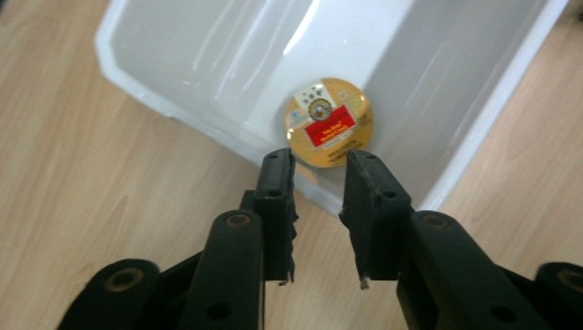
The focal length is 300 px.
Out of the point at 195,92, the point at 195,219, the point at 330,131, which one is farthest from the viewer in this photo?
the point at 195,219

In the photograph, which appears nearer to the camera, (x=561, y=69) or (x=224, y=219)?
(x=224, y=219)

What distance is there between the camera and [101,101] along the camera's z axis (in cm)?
27.5

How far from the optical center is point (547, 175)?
9.55 inches

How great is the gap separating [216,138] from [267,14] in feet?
0.56

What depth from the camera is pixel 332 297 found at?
26.1 cm

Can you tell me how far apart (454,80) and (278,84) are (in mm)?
149

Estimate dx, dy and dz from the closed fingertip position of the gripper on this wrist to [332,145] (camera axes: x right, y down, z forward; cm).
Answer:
(2.1, -2.1, 11.3)

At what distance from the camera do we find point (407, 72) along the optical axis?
0.25m

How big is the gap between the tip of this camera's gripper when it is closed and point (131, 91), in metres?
0.10

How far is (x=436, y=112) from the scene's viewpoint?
0.821 feet

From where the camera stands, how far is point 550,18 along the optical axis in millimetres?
127

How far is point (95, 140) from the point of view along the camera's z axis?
277mm

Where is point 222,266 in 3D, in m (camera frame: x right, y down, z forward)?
(-0.013, 0.020, 0.059)

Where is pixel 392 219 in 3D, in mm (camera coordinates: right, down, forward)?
(27, 14, 78)

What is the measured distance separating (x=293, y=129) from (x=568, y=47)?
0.23m

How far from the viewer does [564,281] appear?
0.191ft

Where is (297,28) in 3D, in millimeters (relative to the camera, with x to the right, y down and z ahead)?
(7, -118, 257)

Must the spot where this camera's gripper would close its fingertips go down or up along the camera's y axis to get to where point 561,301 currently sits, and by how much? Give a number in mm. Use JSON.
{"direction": "down", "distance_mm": 19}

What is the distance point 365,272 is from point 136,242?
0.26 meters

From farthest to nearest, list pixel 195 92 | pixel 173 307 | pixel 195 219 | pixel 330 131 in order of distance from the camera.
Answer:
pixel 195 219
pixel 195 92
pixel 330 131
pixel 173 307

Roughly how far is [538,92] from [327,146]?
0.18 metres

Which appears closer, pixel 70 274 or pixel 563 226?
pixel 563 226

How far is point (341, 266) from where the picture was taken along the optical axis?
25.9 centimetres

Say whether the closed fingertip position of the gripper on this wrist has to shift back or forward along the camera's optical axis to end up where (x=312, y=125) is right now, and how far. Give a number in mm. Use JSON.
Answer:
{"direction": "forward", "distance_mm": 114}

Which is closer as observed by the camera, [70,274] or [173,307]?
[173,307]

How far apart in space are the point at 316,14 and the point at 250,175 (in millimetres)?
151
